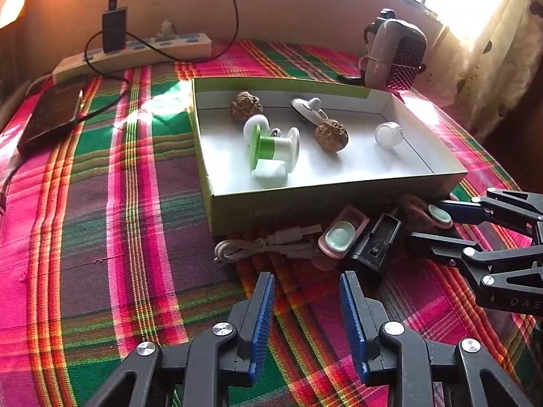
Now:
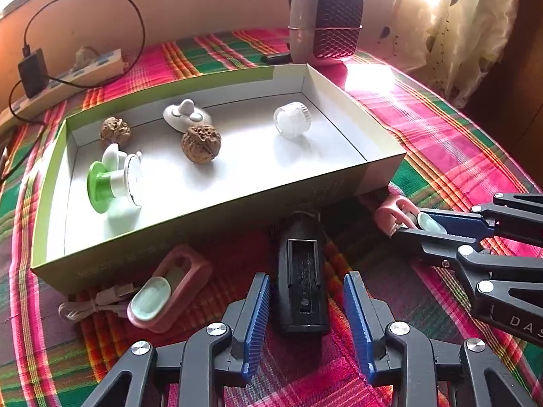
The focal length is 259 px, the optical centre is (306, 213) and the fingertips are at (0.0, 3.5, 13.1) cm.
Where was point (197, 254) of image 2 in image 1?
[362, 212]
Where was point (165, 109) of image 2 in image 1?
[292, 100]
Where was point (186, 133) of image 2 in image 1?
[323, 124]
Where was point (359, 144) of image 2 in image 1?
[429, 161]
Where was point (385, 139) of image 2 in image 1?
[451, 160]
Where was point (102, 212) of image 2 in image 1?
[253, 169]
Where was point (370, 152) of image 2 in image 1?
[438, 168]
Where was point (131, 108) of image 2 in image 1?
[254, 90]
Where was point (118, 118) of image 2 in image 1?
[253, 95]
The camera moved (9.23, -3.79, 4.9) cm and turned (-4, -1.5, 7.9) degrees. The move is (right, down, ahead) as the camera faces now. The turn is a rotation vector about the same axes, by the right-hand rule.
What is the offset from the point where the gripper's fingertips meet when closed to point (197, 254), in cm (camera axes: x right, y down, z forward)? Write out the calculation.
Same point in image 1: (362, 212)
Lens distortion: small
Without the rotation = (362, 212) rotated by (4, 1.5, -7.9) degrees = (367, 186)
Disparity in x = 367 − 197 = 170 px
Pixels from centre = 367 − 306 = 61 px
Depth = (focal length × move right − pixels from centre × move ahead) ÷ disparity = (259 × 9.23 − 61 × 4.9) ÷ 170 = (2390.57 − 298.9) ÷ 170 = 2091.67 ÷ 170 = 12.3 cm
Right of the camera ≈ -5.6 cm
Down from the camera ≈ 2.1 cm
Offset = (right, down, depth) − fingertips = (-5.6, 2.1, 12.3) − (0.0, 3.5, 13.1) = (-5.6, -1.4, -0.8) cm
Would the fingertips close on that exact spot? no
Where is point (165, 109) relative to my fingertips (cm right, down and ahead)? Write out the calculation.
Same point in image 1: (292, 100)
Lens distortion: too large to triangulate
Estimated depth ≈ 19.2 cm
Right of the camera ≈ -12.5 cm
Down from the camera ≈ -9.3 cm
Offset = (right, down, depth) − fingertips = (-12.5, -9.3, 19.2) − (0.0, 3.5, 13.1) = (-12.5, -12.8, 6.1) cm
Would the fingertips close on that exact spot? no
